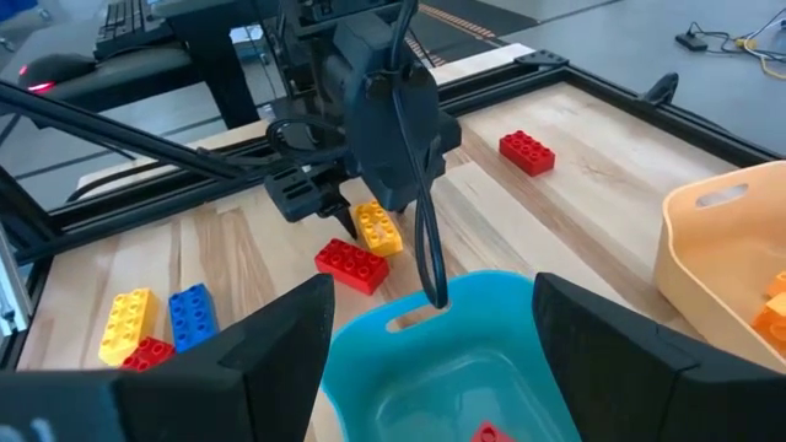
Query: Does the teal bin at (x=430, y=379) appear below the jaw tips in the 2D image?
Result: yes
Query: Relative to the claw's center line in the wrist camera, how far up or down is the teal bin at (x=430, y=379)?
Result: 15.2 cm down
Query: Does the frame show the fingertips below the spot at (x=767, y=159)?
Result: yes
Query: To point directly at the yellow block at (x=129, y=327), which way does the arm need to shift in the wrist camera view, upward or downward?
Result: down
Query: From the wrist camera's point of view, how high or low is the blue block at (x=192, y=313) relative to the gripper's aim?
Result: 13.9 cm down
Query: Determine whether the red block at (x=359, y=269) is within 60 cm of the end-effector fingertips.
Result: yes
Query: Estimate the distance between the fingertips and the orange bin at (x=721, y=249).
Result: 35.0 cm
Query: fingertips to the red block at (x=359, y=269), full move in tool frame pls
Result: 4.6 cm left; 10.8 cm down; 22.1 cm forward
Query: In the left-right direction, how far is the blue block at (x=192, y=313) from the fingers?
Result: 18.9 cm left
